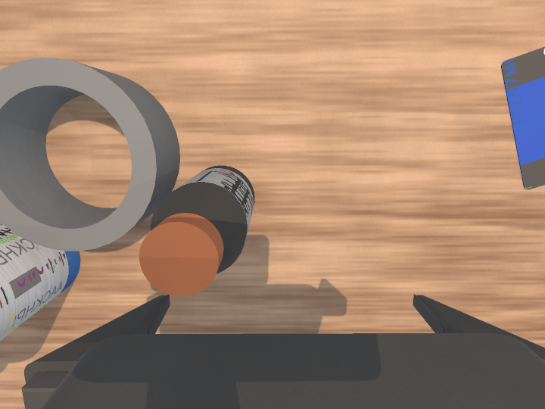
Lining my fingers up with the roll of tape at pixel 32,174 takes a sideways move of 15.4 centimeters to the left.
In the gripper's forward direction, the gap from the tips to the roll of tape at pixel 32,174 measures 10.4 centimeters.
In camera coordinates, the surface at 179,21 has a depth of 21.4 centimeters.
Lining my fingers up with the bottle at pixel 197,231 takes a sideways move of 3.5 centimeters to the left.
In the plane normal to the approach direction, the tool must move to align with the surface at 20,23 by 15.9 centimeters to the left and 12.1 centimeters up.
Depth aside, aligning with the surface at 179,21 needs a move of 6.1 centimeters to the left and 12.2 centimeters up.
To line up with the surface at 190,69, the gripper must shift left.
